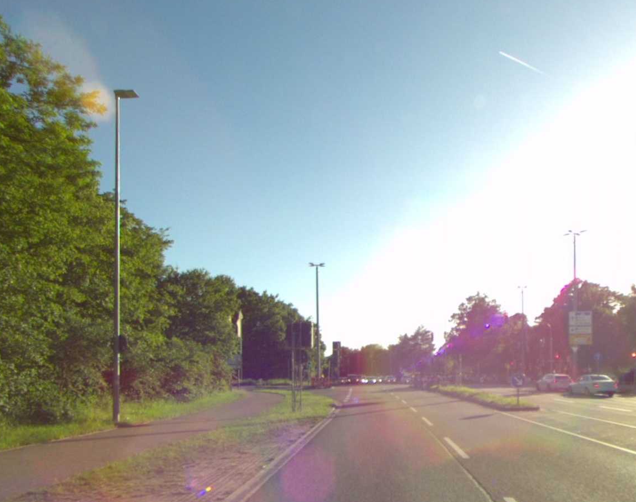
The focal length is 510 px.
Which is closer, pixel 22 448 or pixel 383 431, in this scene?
pixel 22 448

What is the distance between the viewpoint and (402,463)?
8.60m

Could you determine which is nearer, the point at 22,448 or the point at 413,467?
the point at 413,467

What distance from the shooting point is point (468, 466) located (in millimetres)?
7834

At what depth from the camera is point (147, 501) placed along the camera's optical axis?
6.97 meters

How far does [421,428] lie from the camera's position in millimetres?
13450

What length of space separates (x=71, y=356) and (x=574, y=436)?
14.5 m

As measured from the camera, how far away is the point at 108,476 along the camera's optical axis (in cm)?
868

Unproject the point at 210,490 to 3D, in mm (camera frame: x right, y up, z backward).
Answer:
(-1656, -3631, -7422)

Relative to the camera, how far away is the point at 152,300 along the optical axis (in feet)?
91.1

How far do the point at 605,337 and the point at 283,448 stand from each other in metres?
77.4

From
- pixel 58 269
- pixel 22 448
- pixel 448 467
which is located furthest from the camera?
pixel 58 269

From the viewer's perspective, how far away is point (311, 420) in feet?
56.7

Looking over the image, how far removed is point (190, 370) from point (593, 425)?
17.6 metres

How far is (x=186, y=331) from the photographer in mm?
33334

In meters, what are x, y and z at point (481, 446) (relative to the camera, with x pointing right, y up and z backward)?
(3.48, -4.07, -9.80)

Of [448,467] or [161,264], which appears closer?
[448,467]

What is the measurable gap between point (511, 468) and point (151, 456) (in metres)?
7.41

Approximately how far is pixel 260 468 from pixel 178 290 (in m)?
19.9

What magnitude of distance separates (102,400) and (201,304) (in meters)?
12.5

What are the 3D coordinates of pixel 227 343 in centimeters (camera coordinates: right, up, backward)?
(-545, -579, -3203)

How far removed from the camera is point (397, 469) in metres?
8.12

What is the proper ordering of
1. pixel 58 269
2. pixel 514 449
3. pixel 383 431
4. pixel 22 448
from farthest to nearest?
pixel 58 269
pixel 383 431
pixel 22 448
pixel 514 449
